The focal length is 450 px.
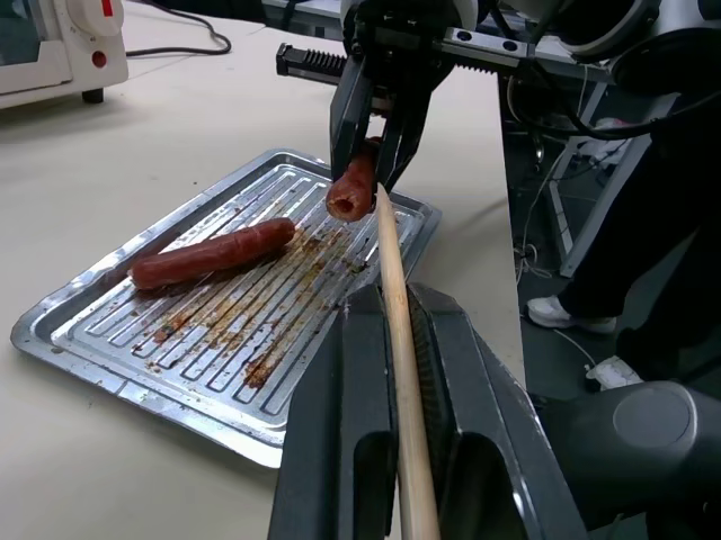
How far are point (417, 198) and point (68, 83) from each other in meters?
0.285

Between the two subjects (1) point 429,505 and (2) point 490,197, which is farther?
(2) point 490,197

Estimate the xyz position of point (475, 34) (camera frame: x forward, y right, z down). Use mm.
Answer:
(186, 50, -101)

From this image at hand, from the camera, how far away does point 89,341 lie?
18.1 cm

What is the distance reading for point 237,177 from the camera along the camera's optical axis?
11.71 inches

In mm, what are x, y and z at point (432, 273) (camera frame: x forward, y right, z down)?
(254, 43, 1)

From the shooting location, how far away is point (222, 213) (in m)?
0.274

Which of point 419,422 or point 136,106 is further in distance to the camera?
point 136,106

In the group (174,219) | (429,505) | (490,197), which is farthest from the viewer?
(490,197)

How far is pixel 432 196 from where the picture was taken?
0.327 meters

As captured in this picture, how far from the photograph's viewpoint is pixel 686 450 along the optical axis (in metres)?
0.310

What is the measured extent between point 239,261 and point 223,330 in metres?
0.044

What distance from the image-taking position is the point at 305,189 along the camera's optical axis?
310mm

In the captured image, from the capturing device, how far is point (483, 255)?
27.5cm

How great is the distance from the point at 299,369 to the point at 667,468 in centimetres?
29.9

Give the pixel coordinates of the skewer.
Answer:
(395, 339)

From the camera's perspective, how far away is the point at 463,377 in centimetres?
6.4

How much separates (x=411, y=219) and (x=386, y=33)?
13.3 centimetres
